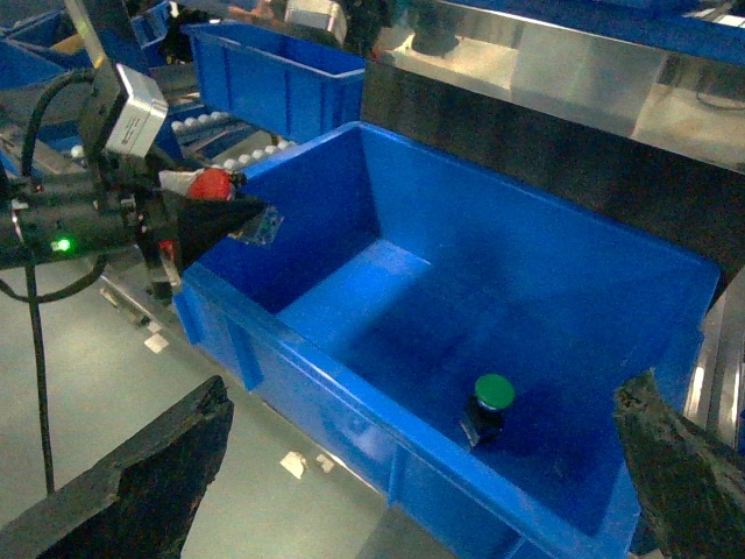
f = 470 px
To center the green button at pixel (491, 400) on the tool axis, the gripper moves 9.0 centimeters to the right and 23.6 centimeters down.
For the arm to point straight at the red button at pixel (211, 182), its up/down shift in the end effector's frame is 3.6 centimeters down.
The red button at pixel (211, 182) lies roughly 30.3 centimeters from the fingertips.
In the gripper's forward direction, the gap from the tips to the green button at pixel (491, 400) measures 24.7 centimeters.
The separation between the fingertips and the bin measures 23.4 centimeters.
